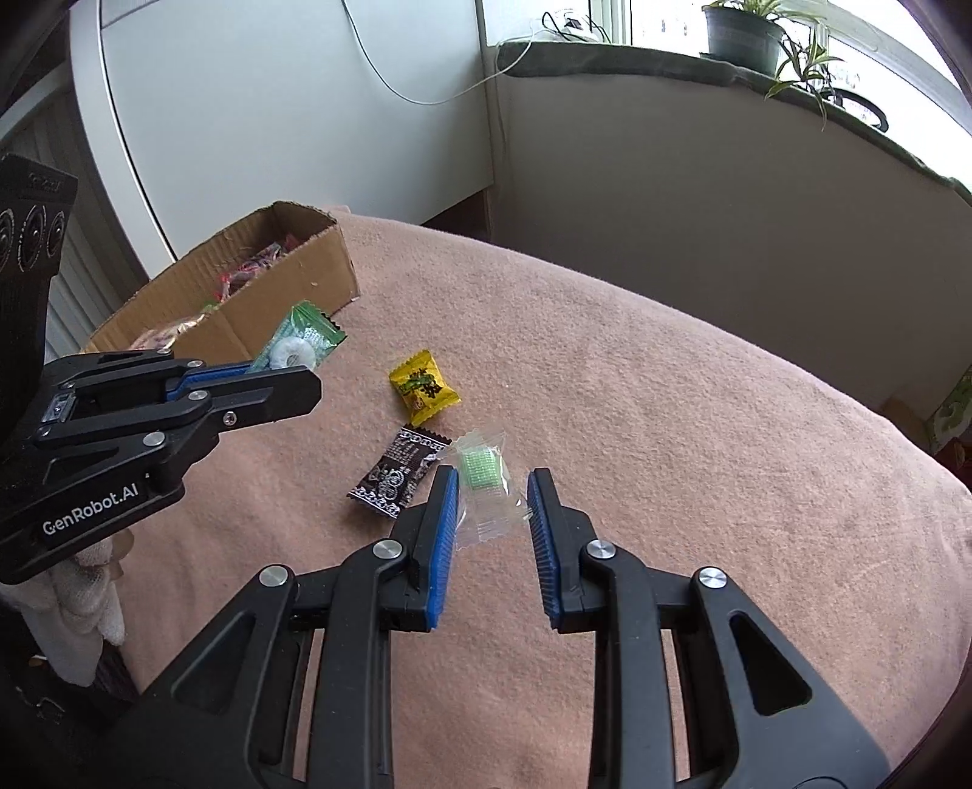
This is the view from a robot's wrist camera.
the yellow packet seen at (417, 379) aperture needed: 25 mm.
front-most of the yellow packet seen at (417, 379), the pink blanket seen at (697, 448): The pink blanket.
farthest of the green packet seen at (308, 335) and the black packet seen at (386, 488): The black packet.
